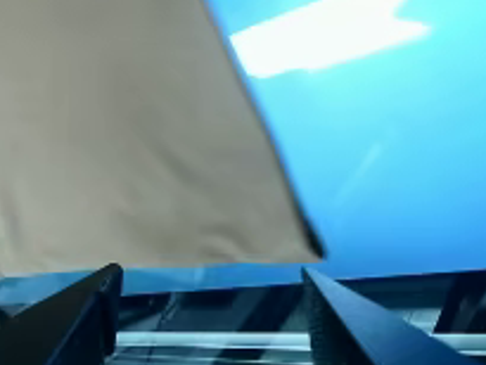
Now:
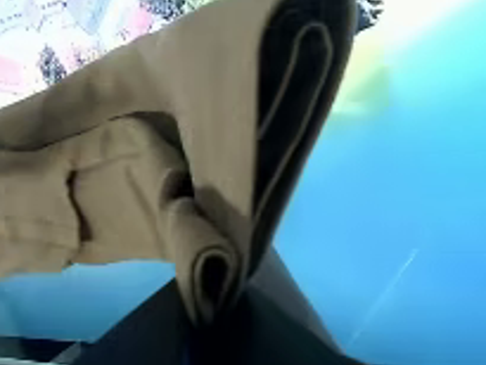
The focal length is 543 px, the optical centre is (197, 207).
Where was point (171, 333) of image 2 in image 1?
on the gripper
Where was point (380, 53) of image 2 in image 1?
out of view
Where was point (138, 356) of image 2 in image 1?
on the gripper
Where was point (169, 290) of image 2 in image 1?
on the gripper
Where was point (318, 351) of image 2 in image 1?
on the gripper
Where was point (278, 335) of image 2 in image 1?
on the gripper
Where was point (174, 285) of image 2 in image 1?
on the gripper
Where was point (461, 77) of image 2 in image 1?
out of view
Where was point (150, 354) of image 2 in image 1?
on the gripper
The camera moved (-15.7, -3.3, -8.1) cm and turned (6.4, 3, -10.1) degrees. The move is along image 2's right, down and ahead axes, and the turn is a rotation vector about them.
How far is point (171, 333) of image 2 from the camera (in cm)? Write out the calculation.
In image 1: it moves with the camera, so can't triangulate
Depth by eye ≈ 11.7 cm
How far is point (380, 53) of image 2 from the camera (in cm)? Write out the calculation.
In image 1: out of view, so can't triangulate
Depth by eye ≈ 32.8 cm
